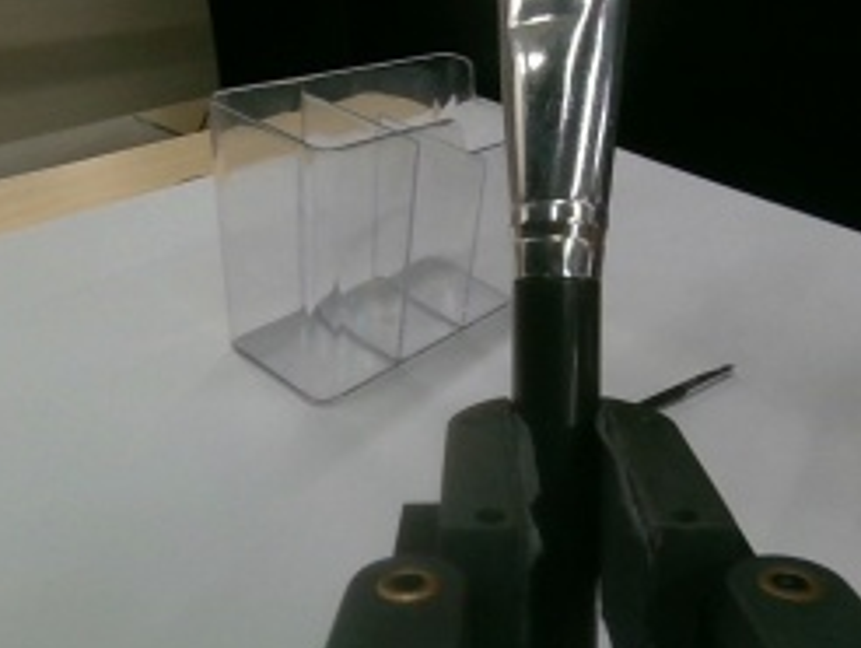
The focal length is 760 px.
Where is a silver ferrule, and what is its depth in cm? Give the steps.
Location: (561, 29)
Edge pixels: (509, 136), (614, 136)
Span in the image = 614 - 509 = 105 px
Real span: about 1.2 cm
Depth = focal length * real span / span in the image = 760 * 1.2 / 105 = 8.7 cm
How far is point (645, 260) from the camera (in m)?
0.426
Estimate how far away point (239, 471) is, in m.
0.259
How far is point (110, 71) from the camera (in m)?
1.456
